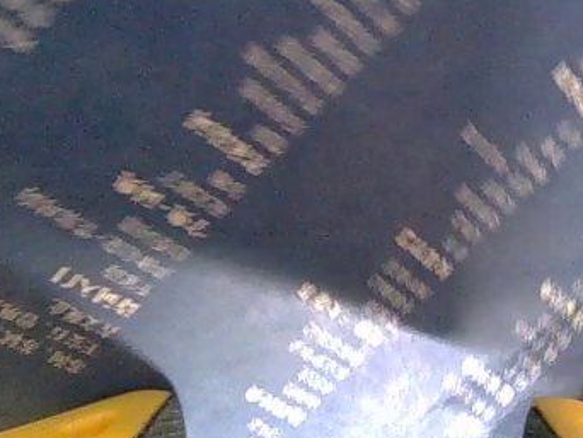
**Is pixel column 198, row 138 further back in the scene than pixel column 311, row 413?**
no

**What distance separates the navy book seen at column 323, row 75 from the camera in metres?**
The depth is 0.082 meters.

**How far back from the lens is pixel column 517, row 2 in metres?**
Maybe 0.082 meters.

